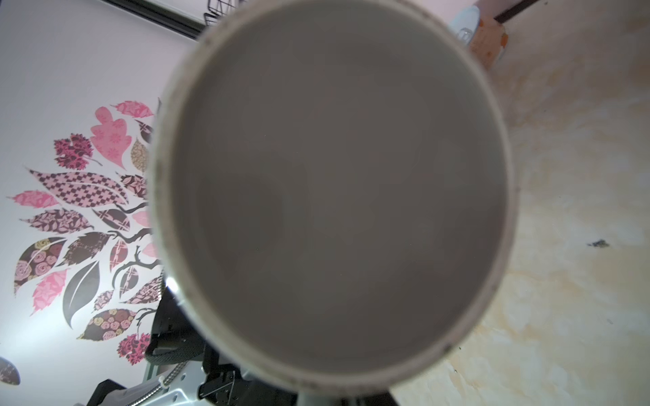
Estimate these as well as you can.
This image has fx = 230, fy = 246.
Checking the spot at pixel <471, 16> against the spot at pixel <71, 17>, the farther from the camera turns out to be the spot at pixel <71, 17>.
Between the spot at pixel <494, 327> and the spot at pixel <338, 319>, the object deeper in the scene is the spot at pixel <494, 327>.
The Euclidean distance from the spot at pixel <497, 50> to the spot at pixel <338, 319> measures 44cm.
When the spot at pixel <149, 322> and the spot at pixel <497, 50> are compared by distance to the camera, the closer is the spot at pixel <497, 50>.
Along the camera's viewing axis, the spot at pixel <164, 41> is 62cm out.
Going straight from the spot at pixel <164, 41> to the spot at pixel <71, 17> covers 20cm.
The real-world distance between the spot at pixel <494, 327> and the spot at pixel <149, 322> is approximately 79cm.
